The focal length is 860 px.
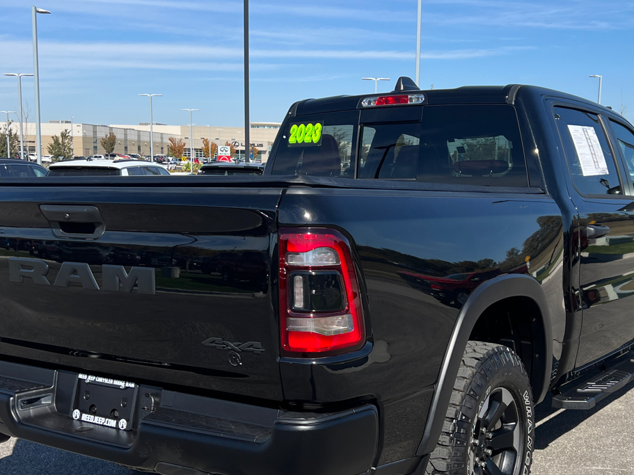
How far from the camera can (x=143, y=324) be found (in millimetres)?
3025

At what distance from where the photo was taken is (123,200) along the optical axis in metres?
3.02

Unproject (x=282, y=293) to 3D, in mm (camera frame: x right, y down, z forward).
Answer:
(-107, 176, 2685)

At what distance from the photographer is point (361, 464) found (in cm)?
284

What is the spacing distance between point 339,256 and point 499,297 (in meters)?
1.00

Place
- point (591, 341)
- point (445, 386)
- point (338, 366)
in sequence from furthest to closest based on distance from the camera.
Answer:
point (591, 341) → point (445, 386) → point (338, 366)

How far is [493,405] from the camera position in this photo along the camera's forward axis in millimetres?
3590

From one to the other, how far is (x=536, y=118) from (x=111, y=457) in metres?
2.64

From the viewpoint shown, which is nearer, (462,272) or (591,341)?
(462,272)

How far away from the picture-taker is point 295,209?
2692mm

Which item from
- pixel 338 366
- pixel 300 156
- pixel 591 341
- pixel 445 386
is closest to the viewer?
pixel 338 366

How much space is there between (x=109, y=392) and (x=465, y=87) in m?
2.53

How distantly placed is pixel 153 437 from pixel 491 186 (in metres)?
1.96

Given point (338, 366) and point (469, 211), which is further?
point (469, 211)

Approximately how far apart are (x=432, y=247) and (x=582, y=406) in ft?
5.25

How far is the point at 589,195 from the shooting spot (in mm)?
4490

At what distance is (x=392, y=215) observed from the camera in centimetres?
299

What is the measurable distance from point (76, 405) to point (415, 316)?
1.32 m

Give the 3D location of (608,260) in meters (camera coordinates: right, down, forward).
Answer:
(1.56, 0.12, 4.53)

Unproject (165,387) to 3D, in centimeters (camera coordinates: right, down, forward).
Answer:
(-53, 53, 305)

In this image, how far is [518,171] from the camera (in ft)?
14.0

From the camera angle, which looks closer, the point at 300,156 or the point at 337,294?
the point at 337,294

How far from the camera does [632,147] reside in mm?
5551
